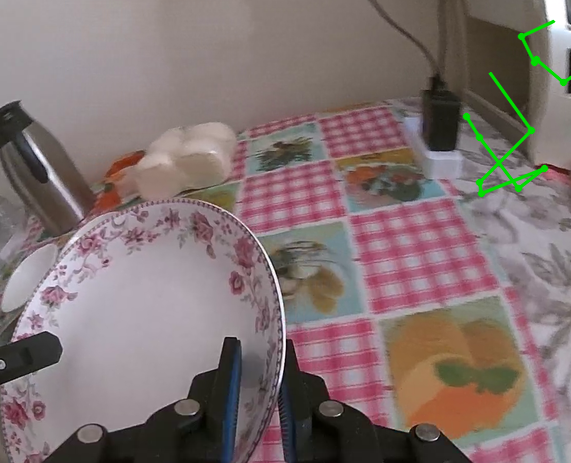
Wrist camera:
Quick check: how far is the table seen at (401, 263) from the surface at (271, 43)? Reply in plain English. The distance separating the table seen at (401, 263) and the surface at (271, 43) is roughly 44.9 cm.
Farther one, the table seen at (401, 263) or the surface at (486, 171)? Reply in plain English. Comparing the table seen at (401, 263) with the surface at (486, 171), the object at greater depth is the surface at (486, 171).
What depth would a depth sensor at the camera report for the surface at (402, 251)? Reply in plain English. The image puts the surface at (402, 251) at a depth of 28.7 cm.
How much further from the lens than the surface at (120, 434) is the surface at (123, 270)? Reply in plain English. The surface at (123, 270) is farther from the camera than the surface at (120, 434) by 11.7 cm.
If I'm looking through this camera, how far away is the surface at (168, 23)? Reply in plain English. Looking through the camera, the surface at (168, 23) is about 45.4 cm away.
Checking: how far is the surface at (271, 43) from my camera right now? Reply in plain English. The distance from the camera to the surface at (271, 43) is 50.1 cm.
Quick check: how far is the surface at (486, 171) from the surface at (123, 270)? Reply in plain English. Straight-line distance, the surface at (486, 171) to the surface at (123, 270): 40.7 cm.
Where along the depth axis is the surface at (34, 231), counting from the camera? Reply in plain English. The depth of the surface at (34, 231) is 54.9 cm.
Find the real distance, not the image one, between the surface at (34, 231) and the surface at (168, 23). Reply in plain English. The real-world distance between the surface at (34, 231) and the surface at (168, 23) is approximately 52.9 cm.
